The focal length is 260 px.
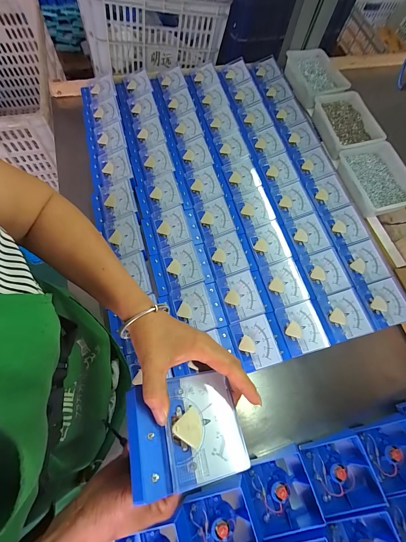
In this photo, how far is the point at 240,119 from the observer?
675 millimetres

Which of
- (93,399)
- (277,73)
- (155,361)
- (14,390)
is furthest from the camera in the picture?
(277,73)

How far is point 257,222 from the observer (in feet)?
1.812

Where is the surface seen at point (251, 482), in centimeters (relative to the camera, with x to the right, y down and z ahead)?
(7.4, 32.5, 39.3)

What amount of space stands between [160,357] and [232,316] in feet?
0.815

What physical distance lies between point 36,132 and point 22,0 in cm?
50.0

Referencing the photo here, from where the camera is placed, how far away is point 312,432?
447mm

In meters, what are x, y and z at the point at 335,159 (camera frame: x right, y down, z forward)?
(0.329, -0.277, 0.633)

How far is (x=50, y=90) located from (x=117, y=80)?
0.178 metres

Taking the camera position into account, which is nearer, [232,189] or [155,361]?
[155,361]

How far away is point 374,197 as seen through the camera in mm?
560

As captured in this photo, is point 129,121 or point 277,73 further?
point 277,73

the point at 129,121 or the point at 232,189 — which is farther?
the point at 129,121

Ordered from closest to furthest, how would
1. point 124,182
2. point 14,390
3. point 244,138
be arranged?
point 14,390 < point 124,182 < point 244,138

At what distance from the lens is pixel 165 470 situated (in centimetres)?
22.0

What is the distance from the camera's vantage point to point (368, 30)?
3.624 feet

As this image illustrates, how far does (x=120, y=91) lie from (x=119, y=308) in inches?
26.35

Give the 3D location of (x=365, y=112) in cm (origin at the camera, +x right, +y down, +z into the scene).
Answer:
(40.3, -39.4, 63.4)

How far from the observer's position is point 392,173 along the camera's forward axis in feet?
1.911

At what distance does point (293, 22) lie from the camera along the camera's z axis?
0.672m

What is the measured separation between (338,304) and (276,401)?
217 mm

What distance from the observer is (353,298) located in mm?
492
